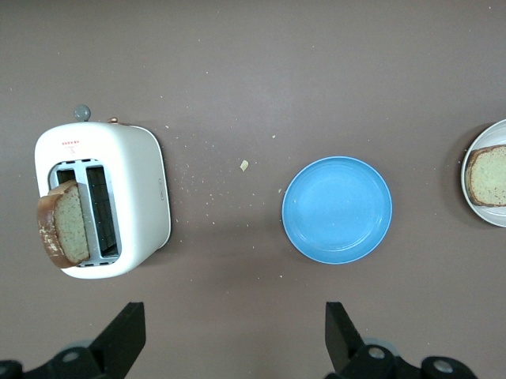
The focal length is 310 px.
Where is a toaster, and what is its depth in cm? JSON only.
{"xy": [113, 158], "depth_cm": 41.0}
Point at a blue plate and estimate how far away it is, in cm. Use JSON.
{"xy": [336, 212], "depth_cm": 56.9}
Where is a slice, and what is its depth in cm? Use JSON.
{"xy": [62, 230], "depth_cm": 37.5}
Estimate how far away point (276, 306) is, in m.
0.60
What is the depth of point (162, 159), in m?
0.56
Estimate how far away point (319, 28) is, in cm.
53.1
